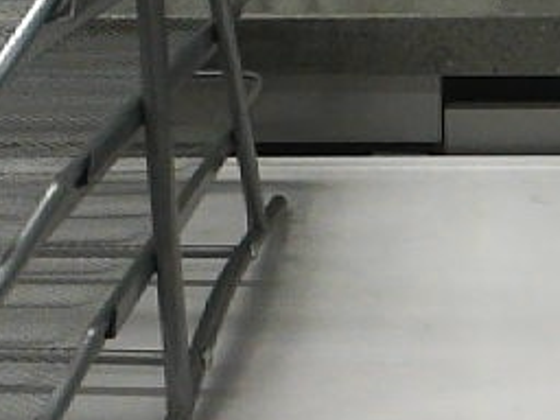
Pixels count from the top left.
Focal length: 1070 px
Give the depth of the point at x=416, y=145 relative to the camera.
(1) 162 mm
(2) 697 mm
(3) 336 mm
(2)
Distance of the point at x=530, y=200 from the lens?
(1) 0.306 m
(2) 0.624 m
(2)
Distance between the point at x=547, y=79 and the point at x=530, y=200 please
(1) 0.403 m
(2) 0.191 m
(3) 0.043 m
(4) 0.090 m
(4)
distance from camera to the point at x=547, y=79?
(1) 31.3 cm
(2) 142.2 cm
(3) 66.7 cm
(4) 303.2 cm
(3)
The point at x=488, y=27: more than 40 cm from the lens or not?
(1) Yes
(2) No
(1)
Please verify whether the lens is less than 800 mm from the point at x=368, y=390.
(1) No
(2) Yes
(2)
